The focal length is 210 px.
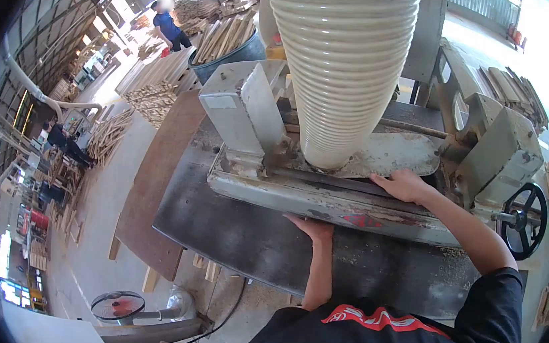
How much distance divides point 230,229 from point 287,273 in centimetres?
25.4

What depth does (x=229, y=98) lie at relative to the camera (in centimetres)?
34.8

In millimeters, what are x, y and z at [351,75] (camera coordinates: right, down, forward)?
(63, -81, 149)

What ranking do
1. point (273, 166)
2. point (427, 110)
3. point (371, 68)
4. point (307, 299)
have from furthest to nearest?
point (427, 110) → point (273, 166) → point (307, 299) → point (371, 68)

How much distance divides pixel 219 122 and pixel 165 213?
61.3cm

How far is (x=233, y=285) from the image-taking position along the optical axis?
1358 mm

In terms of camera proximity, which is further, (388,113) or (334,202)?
(388,113)

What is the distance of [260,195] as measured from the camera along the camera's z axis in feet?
1.820

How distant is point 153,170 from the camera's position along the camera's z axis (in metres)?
1.087

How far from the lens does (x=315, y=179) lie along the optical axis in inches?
18.66

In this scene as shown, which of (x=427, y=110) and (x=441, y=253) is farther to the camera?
(x=427, y=110)

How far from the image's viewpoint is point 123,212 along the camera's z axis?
3.357 feet

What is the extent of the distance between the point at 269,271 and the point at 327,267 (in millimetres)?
198

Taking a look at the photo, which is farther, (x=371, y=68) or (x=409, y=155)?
(x=409, y=155)

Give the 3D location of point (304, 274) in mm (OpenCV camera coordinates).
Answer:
(90, 311, 557)

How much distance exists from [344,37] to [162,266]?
1.065 meters

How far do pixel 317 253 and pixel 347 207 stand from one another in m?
0.159

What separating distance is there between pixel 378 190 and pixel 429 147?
0.218 metres

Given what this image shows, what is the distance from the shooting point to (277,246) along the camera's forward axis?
0.625m

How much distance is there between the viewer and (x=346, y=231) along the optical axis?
603 millimetres

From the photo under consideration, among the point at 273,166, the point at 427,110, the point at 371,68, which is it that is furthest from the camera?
the point at 427,110

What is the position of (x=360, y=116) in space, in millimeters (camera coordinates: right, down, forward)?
(98, -64, 213)

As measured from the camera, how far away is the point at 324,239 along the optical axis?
0.521 m
